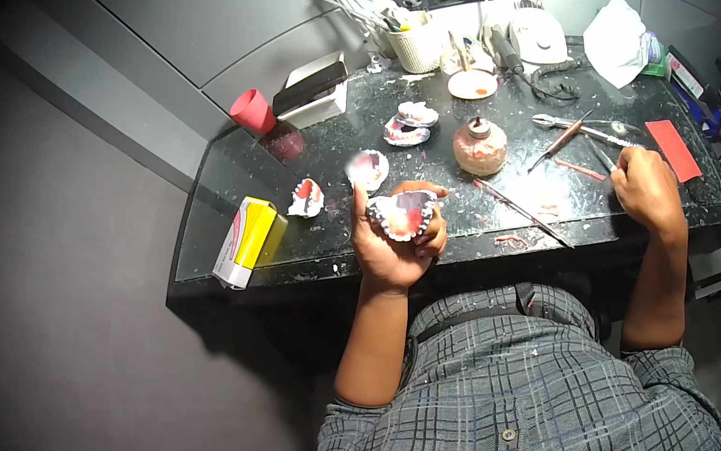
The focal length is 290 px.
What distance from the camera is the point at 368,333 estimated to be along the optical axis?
358 mm

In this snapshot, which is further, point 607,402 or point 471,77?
point 471,77

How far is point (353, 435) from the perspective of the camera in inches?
12.02

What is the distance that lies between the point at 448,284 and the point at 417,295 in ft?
0.197

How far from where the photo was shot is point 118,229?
53.0 centimetres

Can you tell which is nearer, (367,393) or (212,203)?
(367,393)

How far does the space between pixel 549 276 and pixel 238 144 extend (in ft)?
2.435

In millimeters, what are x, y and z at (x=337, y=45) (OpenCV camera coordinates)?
(-59, -413, 568)

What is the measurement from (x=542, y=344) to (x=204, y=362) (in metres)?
0.813

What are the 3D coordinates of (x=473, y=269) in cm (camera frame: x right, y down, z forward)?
(18.2, 6.8, 44.0)

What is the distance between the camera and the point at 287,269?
0.453 m

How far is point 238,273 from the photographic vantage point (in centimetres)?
46.2

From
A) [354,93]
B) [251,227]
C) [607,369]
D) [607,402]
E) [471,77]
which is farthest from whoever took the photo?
[354,93]

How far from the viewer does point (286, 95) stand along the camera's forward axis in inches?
21.83

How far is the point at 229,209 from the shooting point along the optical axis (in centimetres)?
58.9

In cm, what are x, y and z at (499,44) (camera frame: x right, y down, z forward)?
(25.2, -35.4, 42.5)

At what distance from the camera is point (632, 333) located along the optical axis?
24.7 cm

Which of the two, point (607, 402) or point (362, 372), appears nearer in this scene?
point (607, 402)

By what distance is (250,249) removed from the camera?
0.475m

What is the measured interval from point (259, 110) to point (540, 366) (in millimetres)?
675

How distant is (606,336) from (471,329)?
0.456 metres

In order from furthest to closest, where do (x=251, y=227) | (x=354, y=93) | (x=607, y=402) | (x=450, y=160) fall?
(x=354, y=93), (x=251, y=227), (x=450, y=160), (x=607, y=402)

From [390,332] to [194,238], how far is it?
0.518 metres
